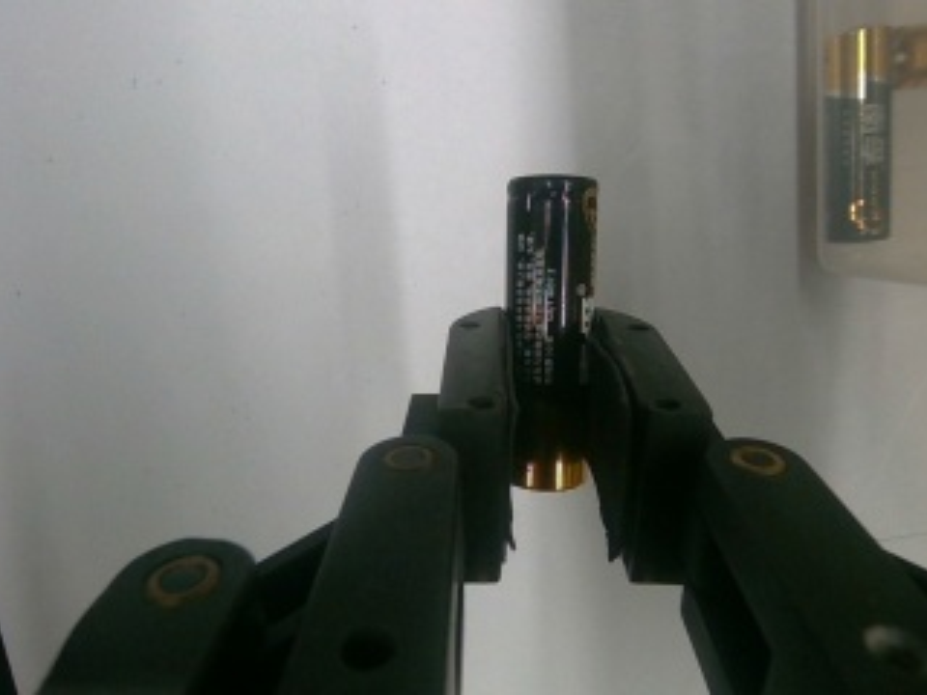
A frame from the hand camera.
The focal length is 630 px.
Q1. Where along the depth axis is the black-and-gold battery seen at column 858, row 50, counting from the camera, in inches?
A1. 5.7 in

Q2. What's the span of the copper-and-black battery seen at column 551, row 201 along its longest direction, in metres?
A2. 0.050 m

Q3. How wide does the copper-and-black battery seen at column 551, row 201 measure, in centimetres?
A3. 1.3 cm

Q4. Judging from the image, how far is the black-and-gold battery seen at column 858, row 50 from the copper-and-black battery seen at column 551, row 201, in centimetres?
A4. 10.1 cm

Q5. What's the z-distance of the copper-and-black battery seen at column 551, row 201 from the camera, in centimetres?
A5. 9.4 cm

